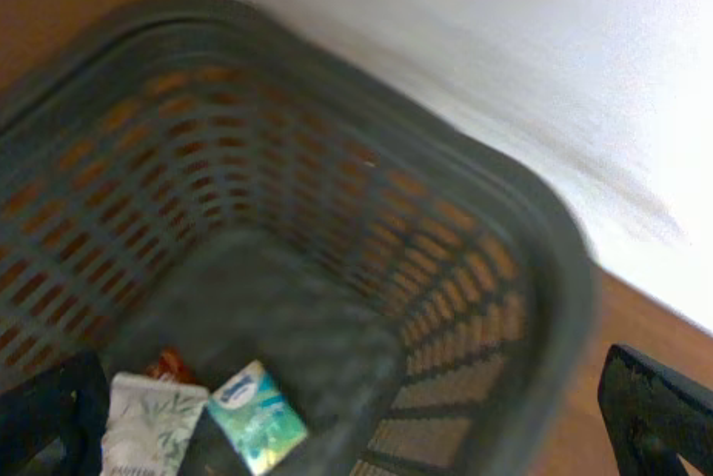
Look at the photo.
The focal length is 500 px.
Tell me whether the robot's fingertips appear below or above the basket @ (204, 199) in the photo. below
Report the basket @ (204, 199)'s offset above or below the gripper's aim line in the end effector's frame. down: 11.8 cm
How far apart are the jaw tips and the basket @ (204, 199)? 36.3 cm
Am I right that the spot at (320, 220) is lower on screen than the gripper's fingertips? no
